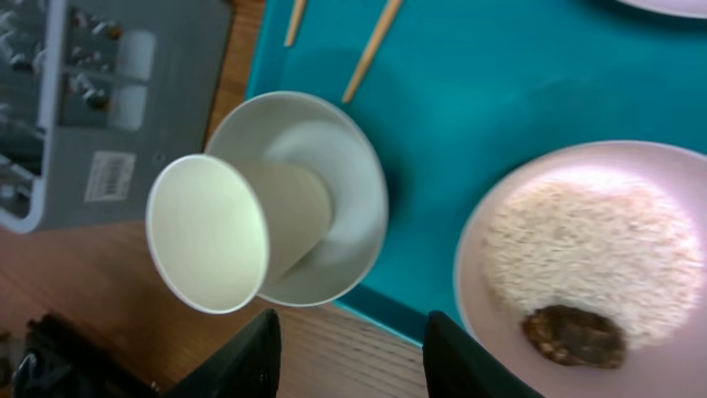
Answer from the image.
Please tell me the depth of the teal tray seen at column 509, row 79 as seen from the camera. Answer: The depth is 19.1 cm.
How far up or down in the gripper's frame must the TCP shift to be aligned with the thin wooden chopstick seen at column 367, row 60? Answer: Go 5.7 cm up.
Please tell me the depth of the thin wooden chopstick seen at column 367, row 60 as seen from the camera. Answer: The depth is 21.6 cm.
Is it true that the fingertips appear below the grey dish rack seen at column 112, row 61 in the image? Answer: Yes.
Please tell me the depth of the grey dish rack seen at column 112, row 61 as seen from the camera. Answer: The depth is 18.8 cm.
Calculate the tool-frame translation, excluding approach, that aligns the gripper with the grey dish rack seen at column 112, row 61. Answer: The gripper should go 12.7 cm left and 5.9 cm up.
